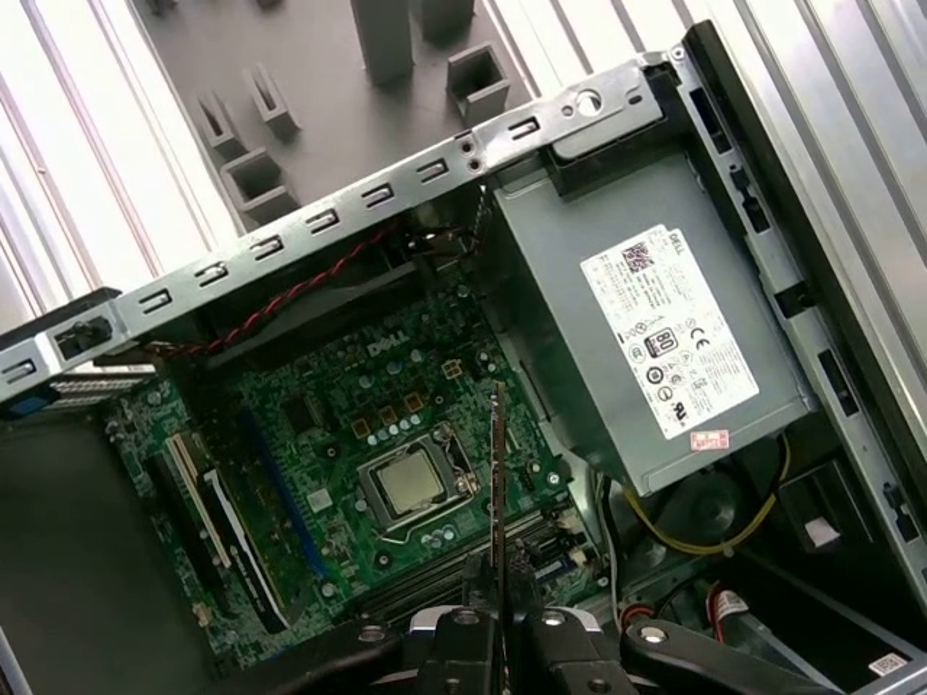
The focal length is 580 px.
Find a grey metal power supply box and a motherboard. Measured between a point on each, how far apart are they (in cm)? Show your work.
Grey metal power supply box: pixel (632, 281), depth ≈ 22.5 cm
Motherboard: pixel (313, 485), depth ≈ 35.8 cm
Gap in the image plane ≈ 19.4 cm
Depth gap = 35.8 - 22.5 = 13.3 cm
Straight-line distance = √(gap in the image plane² + depth gap²) = √(19.4² + 13.3²) = 23.5 cm
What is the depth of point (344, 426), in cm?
36.0
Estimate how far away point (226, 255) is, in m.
0.204
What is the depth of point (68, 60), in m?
0.372
